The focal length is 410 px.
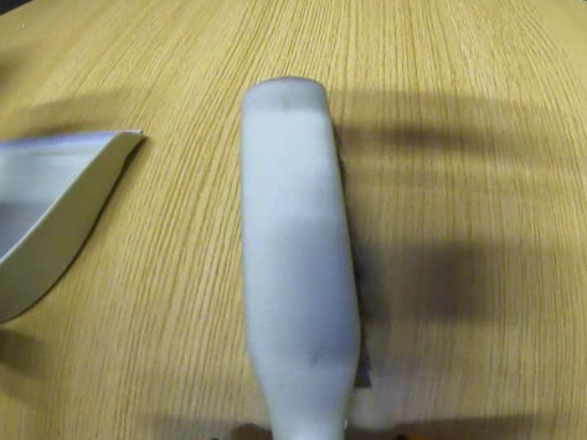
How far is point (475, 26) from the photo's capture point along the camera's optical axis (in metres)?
0.211

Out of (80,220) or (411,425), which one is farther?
(80,220)

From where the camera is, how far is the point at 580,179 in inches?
6.23

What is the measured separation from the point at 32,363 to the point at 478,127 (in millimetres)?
264

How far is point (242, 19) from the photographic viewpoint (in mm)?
243

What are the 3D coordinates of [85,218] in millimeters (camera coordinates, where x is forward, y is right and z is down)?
(182, -105, -4)

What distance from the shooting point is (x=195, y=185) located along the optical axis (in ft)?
0.616

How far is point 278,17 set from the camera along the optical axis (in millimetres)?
237

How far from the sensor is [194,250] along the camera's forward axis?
0.172 metres

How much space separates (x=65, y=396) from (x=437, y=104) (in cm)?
24.7

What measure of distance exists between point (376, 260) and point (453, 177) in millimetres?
57

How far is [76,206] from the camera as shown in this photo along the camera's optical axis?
174mm

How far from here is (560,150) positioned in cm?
16.6

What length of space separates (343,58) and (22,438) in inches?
11.65

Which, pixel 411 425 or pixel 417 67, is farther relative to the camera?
pixel 417 67

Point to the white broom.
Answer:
[300, 290]

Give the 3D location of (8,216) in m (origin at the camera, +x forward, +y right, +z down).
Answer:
(0.204, -0.178, -0.010)
